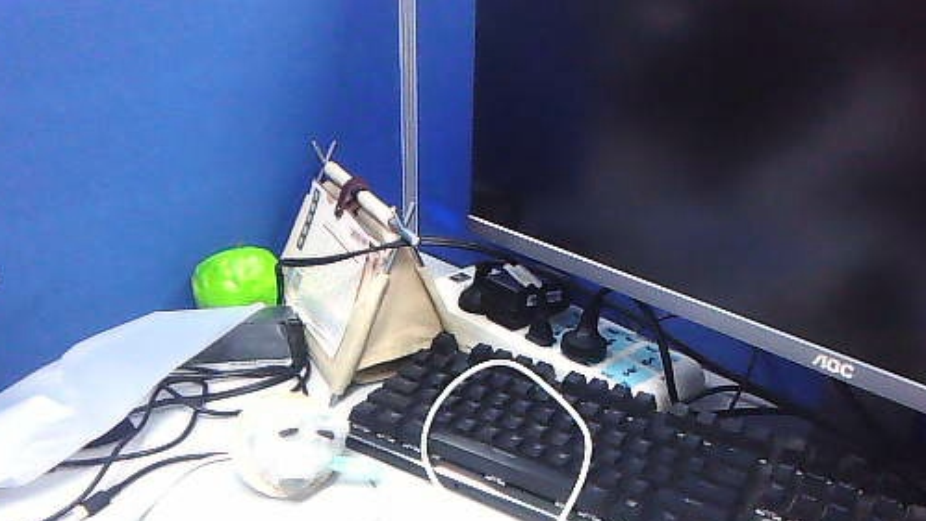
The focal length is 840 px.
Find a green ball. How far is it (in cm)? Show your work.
Pixel: (231, 277)
Edges: (191, 279), (274, 274)
Size in pixels = sqrt((274 - 191)^2 + (279 - 274)^2) = 83 px
True size ≈ 7.3 cm
Depth = focal length * true size / size in pixels = 840 * 7.3 / 83 = 73.9 cm
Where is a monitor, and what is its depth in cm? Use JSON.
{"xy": [774, 76], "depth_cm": 47.3}
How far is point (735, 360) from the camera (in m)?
0.719
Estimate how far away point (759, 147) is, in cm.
49.2
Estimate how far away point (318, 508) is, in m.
0.579
